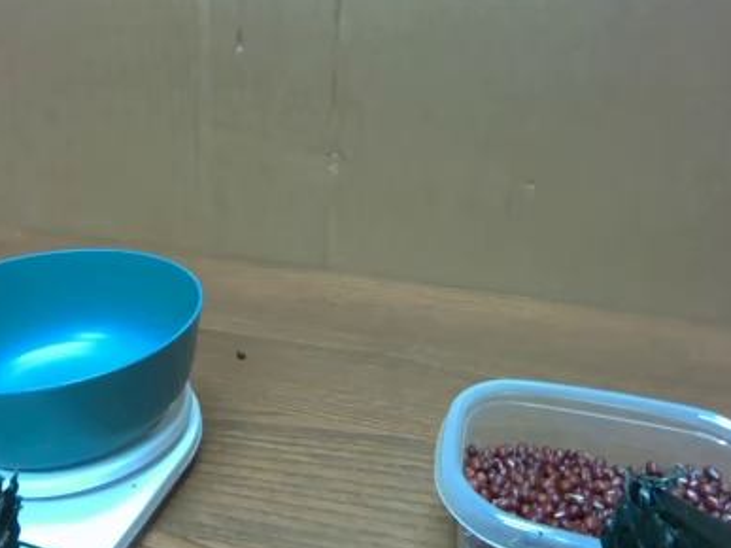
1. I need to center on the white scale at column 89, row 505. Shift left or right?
Should be left.
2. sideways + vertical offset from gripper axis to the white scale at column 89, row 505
Go 118 mm left and 160 mm down.
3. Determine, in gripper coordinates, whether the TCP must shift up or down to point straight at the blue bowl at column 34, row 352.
It's down in the gripper's frame.
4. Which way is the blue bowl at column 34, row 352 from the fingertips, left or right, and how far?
Probably 186 mm left.
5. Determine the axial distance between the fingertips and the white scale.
The white scale: 164 mm.
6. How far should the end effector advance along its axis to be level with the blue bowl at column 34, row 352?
271 mm forward.
